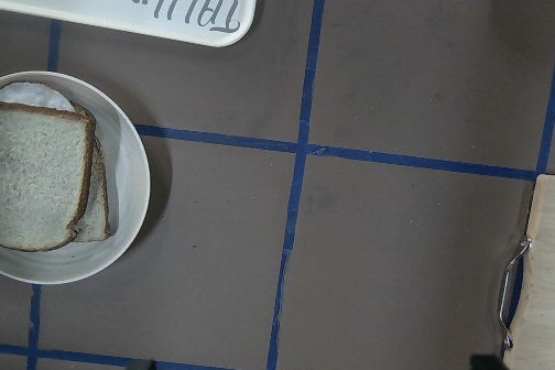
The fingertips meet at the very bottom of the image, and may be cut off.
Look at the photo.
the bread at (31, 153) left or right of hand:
left
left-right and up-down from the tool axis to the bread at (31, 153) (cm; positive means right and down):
[-22.8, -5.1]
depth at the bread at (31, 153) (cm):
45.8
